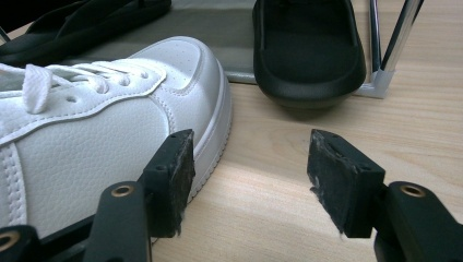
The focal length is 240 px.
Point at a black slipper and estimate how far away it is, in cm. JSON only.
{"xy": [310, 71], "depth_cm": 18.3}
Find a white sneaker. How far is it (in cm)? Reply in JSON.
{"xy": [94, 114], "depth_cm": 10.5}
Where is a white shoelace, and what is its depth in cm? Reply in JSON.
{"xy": [36, 75], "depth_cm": 9.0}
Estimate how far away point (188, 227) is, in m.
0.146
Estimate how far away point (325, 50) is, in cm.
20.6
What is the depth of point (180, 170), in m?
0.080
